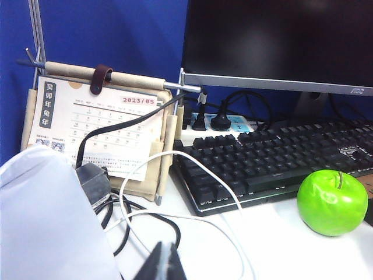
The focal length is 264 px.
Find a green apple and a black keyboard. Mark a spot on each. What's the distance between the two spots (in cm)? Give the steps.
Green apple: pixel (332, 203), depth ~ 31.3 cm
Black keyboard: pixel (273, 160), depth ~ 41.2 cm
Difference across the image ~ 5.7 cm
Depth difference = 41.2 - 31.3 = 9.9 cm
Straight-line distance = sqrt(difference across the image**2 + depth difference**2) = sqrt(5.7**2 + 9.9**2) = 11.4 cm
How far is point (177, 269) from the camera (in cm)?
8.0
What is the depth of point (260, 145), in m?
0.44
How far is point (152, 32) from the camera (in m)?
0.49
